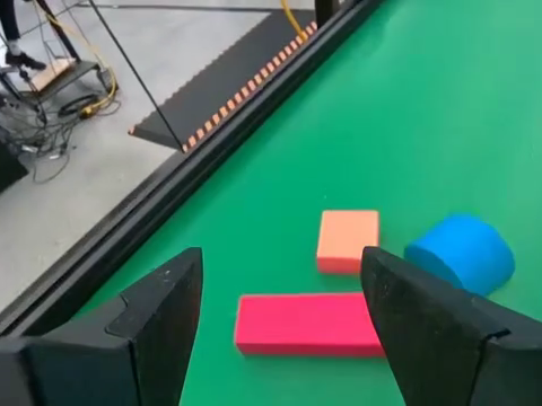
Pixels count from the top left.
Query: If the arm picks up objects in order from the right of the image to the left, which does it grab first, the rounded blue block at column 462, row 252 or the red block at column 288, row 325?
Result: The rounded blue block
Query: From the camera's perspective, is 'to the left of the red block at column 288, row 325' a wrong description of where the rounded blue block at column 462, row 252 is?
Result: Yes
